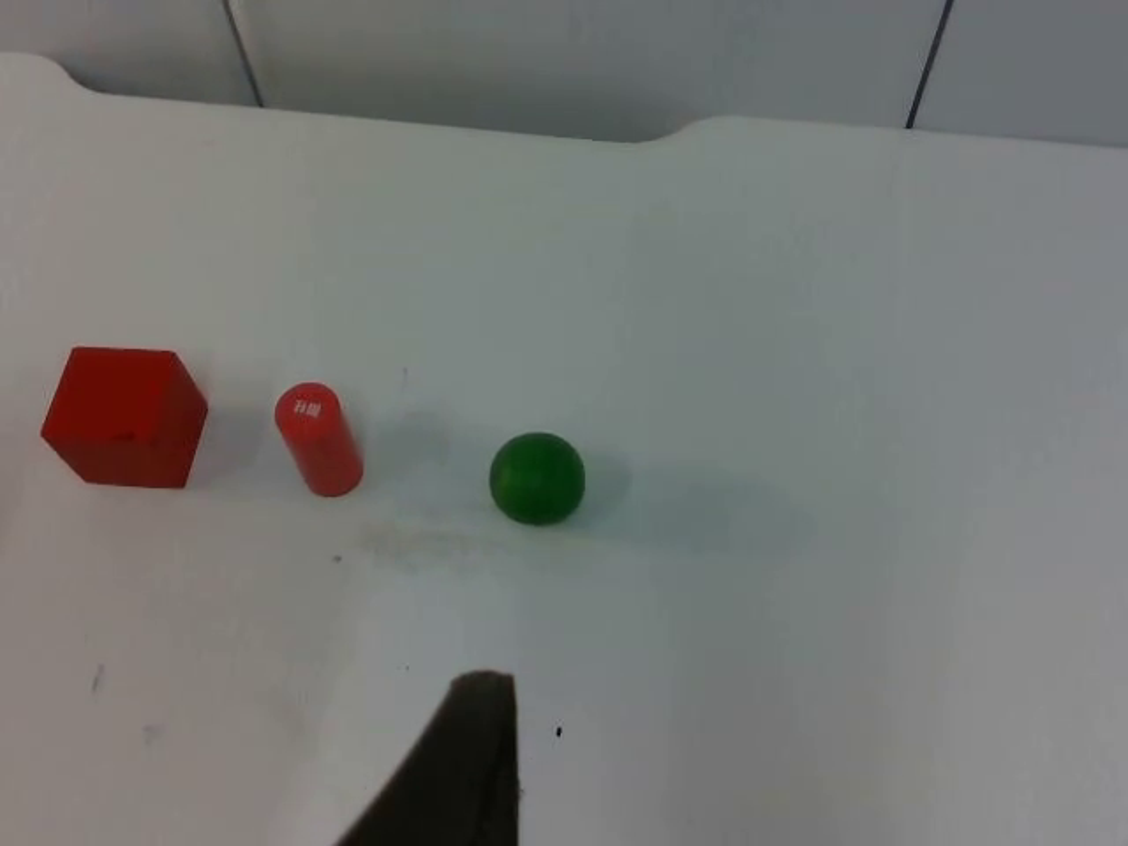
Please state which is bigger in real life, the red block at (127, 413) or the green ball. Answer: The red block
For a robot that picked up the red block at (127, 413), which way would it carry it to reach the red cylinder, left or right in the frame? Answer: Right
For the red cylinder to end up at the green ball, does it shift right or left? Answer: Right
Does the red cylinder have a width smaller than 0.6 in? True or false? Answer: False
